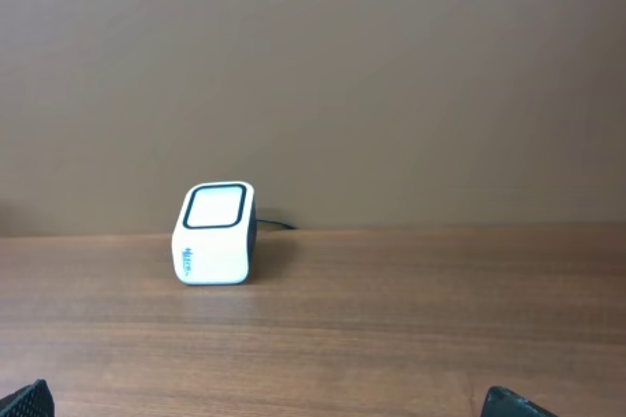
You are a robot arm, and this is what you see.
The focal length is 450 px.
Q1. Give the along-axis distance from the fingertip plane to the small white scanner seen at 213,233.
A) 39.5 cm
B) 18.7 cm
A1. A)

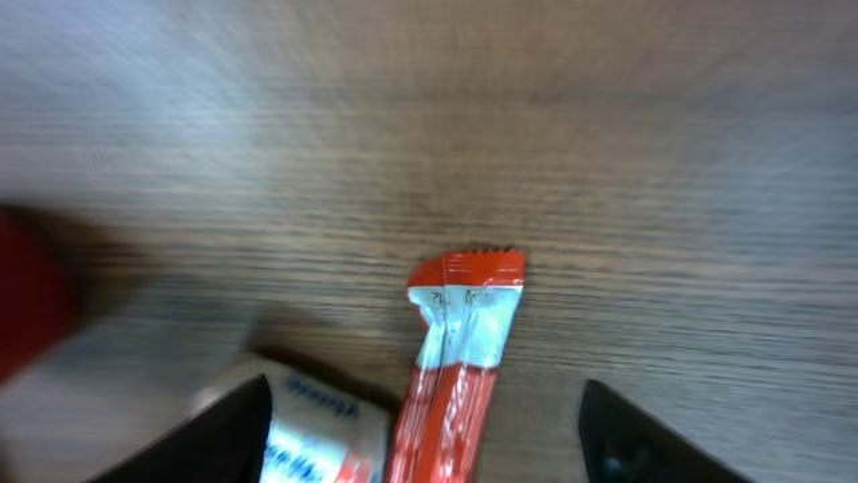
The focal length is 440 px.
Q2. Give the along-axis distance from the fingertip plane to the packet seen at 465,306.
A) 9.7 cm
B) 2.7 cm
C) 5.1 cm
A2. B)

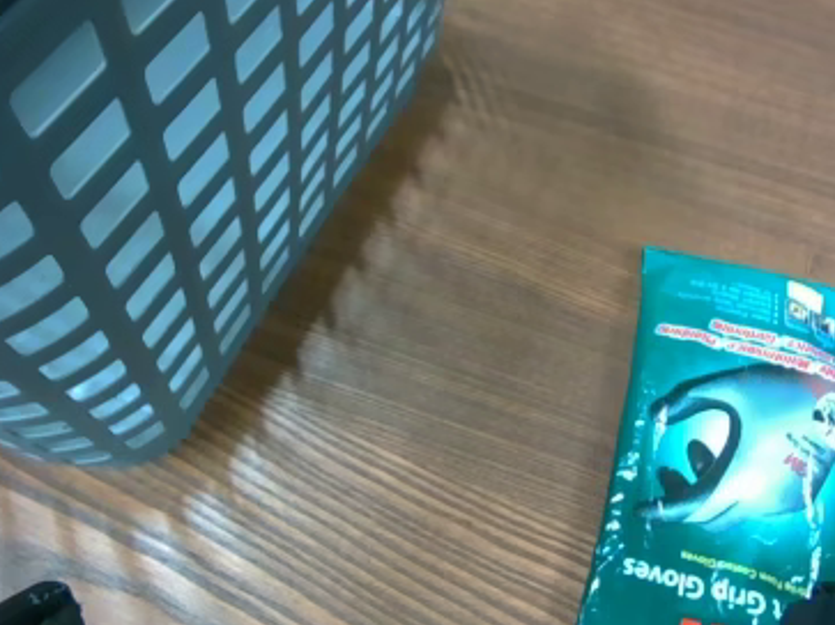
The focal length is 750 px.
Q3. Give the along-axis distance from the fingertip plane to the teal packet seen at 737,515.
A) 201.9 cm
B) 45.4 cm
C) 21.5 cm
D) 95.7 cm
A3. C)

